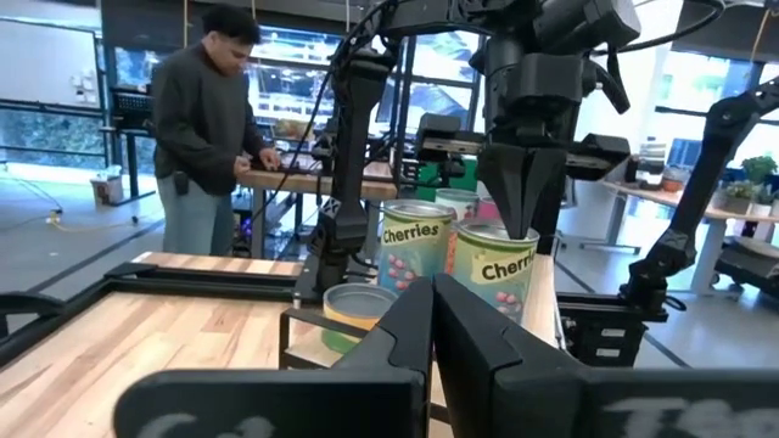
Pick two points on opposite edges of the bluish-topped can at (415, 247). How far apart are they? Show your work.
True span ~ 6.0 cm
Endpoints: (382, 243), (446, 251)
Apparent span = sqrt((446 - 382)**2 + (251 - 243)**2) = 64 px
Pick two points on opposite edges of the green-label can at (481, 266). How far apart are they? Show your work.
True span ~ 6.5 cm
Endpoints: (455, 261), (530, 275)
Apparent span = sqrt((530 - 455)**2 + (275 - 261)**2) = 76 px
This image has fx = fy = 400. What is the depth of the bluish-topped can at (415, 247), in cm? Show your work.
Distance = focal length * true span / apparent span = 400 * 6.0 / 64 = 37.5 cm
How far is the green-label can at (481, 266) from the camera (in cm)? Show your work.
Distance = focal length * true span / apparent span = 400 * 6.5 / 76 = 34.2 cm
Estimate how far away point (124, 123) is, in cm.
350.0
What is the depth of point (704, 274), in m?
3.12
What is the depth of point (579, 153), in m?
0.36
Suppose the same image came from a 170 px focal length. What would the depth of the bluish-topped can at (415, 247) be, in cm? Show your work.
Distance = focal length * true span / apparent span = 170 * 6.0 / 64 = 15.9 cm
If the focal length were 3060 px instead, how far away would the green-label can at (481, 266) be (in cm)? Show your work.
Distance = focal length * true span / apparent span = 3060 * 6.5 / 76 = 261.7 cm
